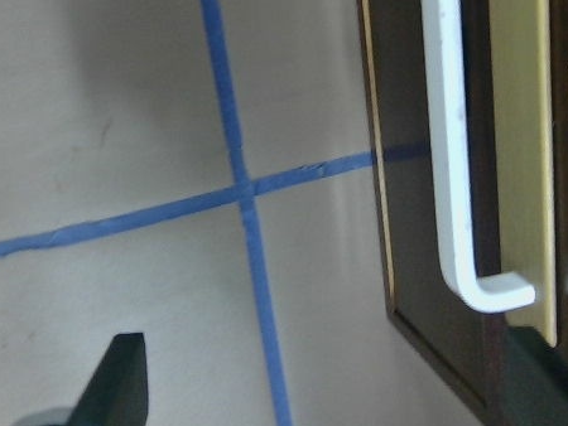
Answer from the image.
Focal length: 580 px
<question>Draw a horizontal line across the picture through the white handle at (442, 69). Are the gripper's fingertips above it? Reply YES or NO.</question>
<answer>NO</answer>
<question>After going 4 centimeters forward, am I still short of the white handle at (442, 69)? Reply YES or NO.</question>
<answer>YES</answer>
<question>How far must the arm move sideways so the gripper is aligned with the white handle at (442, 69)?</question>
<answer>right 48 millimeters</answer>
